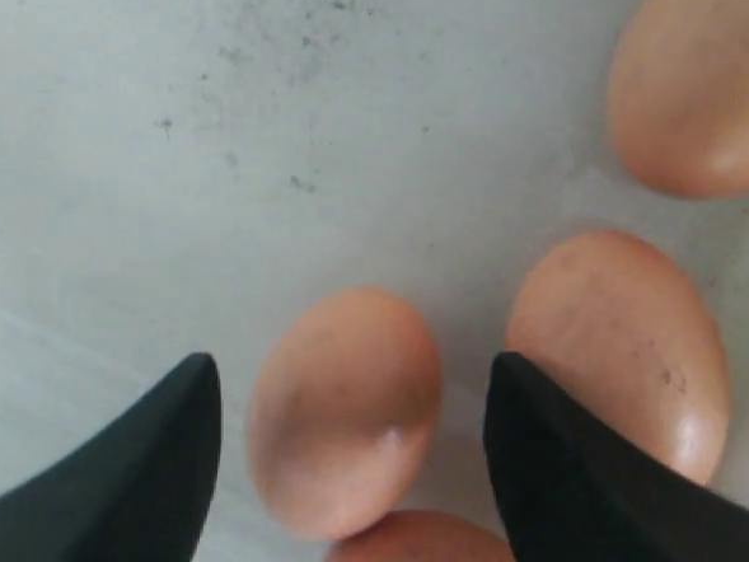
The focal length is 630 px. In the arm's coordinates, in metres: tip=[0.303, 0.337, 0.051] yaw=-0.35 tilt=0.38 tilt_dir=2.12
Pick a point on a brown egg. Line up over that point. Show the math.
Brown egg: at (607, 314)
Where the gripper would land: (359, 396)
Offset right in the picture ~ 0.044 m
Offset up in the picture ~ 0.018 m
Picture right, in the arm's axes = (cos(yaw), sin(yaw)) = (cos(-0.35), sin(-0.35)) = (0.939, -0.343)
Picture up, in the arm's axes = (-sin(yaw), cos(yaw)) = (0.343, 0.939)
Move = offset right * picture right + offset up * picture up = 0.044 * (0.939, -0.343) + 0.018 * (0.343, 0.939) = (0.047, 0.002) m
Goal = tip + move = (0.303, 0.337) + (0.047, 0.002) = (0.350, 0.339) m
Length of the move = sqrt(0.047**2 + 0.002**2) = 0.047 m
Lined up to begin with (within 0.02 m)? 0.047 >= 0.02, so no
